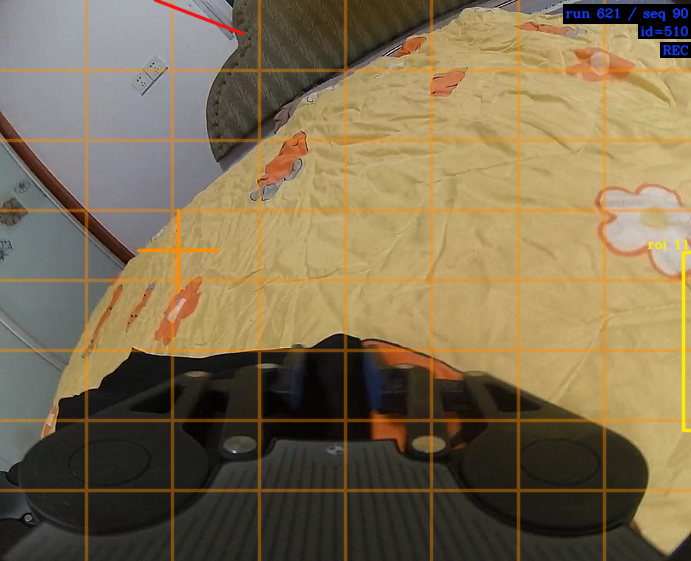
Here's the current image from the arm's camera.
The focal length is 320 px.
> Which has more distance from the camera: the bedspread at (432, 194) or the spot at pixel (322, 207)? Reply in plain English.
For the spot at pixel (322, 207) versus the bedspread at (432, 194), the deeper object is the spot at pixel (322, 207).
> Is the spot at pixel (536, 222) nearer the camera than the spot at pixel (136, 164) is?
yes
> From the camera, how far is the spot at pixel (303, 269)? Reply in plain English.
From the viewpoint of this photo, the spot at pixel (303, 269) is 0.235 metres away.
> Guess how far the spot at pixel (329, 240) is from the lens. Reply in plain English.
The distance between the camera and the spot at pixel (329, 240) comes out to 0.239 metres.
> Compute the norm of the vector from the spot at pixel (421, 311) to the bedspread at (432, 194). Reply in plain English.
The real-world distance between the spot at pixel (421, 311) and the bedspread at (432, 194) is approximately 0.090 metres.
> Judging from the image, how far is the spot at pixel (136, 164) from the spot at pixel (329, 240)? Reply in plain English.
The spot at pixel (136, 164) and the spot at pixel (329, 240) sit about 1.355 metres from each other.
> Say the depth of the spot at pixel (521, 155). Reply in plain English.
From the viewpoint of this photo, the spot at pixel (521, 155) is 0.172 metres away.
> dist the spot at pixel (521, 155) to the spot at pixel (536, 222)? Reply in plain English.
Going straight from the spot at pixel (521, 155) to the spot at pixel (536, 222) covers 0.064 metres.
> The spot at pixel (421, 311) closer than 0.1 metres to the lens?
no
